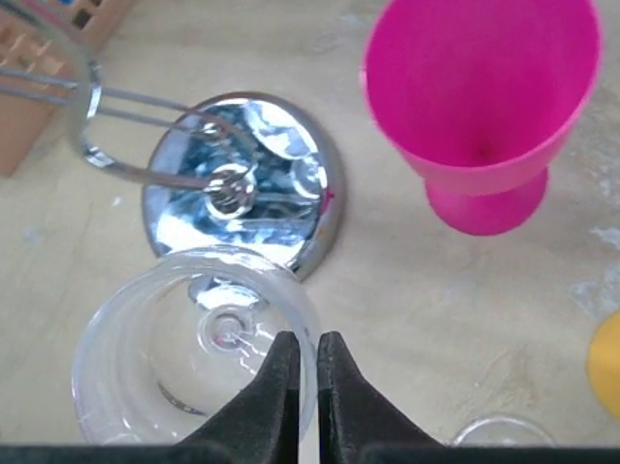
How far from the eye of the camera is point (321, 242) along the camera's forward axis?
0.376 metres

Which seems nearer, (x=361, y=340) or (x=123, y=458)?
(x=123, y=458)

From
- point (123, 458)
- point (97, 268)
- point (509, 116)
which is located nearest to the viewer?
point (123, 458)

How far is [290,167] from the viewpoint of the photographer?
0.382 meters

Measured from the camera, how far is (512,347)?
34.2cm

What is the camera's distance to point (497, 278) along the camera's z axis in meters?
0.351

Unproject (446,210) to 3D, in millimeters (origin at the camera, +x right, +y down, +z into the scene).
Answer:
(86, -13, 364)

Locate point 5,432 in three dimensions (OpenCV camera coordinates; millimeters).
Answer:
(-241, 158, 440)

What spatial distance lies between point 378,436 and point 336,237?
307 millimetres

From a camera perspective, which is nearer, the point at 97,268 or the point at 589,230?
the point at 589,230

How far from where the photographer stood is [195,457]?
3.4cm

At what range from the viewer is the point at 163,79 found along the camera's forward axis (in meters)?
0.448

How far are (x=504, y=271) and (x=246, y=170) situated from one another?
0.584ft

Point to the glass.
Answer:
[179,362]

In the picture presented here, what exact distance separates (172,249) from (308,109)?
0.135 m

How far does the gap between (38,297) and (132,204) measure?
0.357ft

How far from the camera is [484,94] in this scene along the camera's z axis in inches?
10.95

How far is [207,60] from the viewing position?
43.9cm
